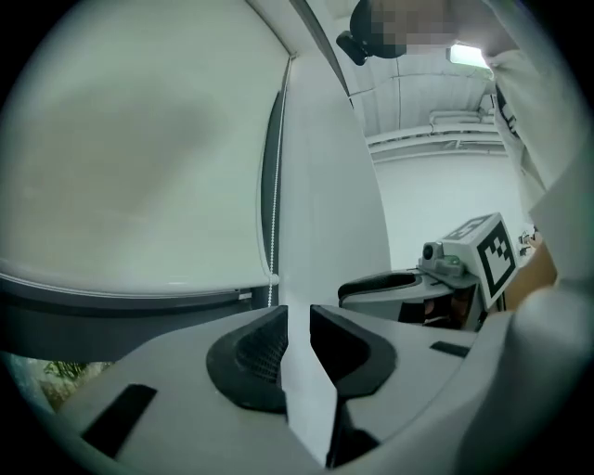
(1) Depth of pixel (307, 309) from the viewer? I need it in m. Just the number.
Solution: 0.271
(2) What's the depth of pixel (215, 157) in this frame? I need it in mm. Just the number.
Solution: 221
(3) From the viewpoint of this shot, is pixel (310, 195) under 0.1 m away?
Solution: no
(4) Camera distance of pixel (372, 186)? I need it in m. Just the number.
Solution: 0.242
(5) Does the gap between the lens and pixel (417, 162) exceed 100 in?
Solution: no
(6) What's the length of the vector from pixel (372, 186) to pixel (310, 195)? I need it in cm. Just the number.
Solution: 13.5
